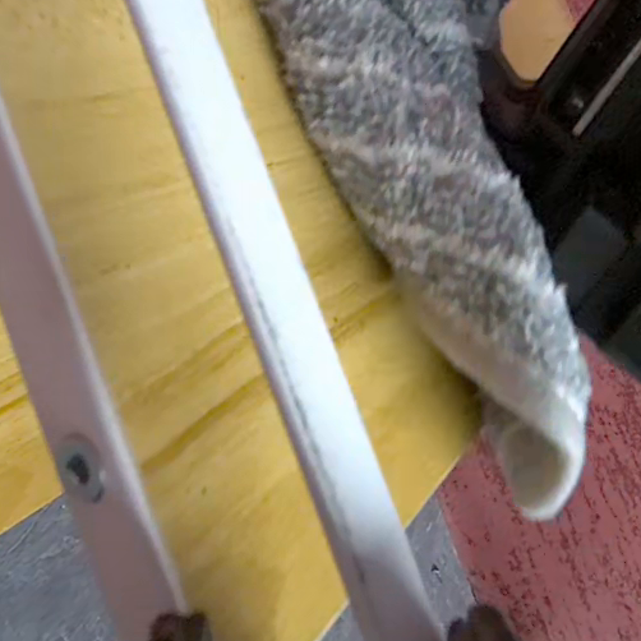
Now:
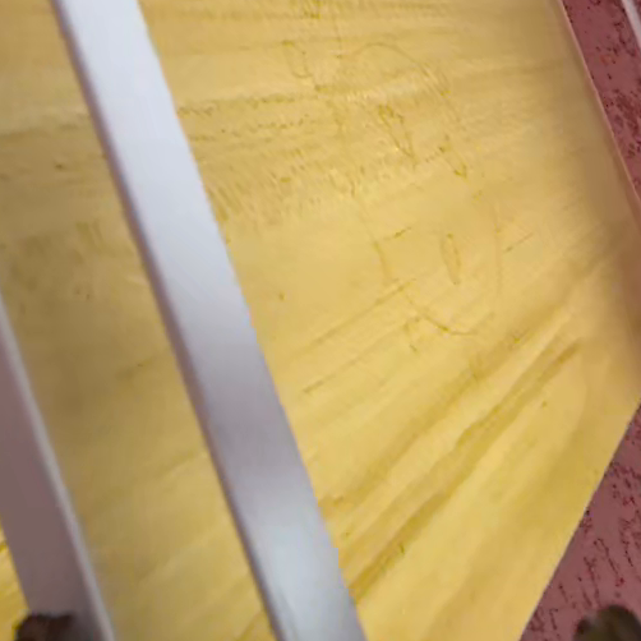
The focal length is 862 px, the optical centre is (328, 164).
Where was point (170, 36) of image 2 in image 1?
out of view
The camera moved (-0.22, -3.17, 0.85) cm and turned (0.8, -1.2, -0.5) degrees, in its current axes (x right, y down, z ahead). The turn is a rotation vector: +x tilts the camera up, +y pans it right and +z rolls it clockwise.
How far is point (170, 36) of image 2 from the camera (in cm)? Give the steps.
In image 1: out of view, so can't triangulate
Depth ≈ 13.9 cm
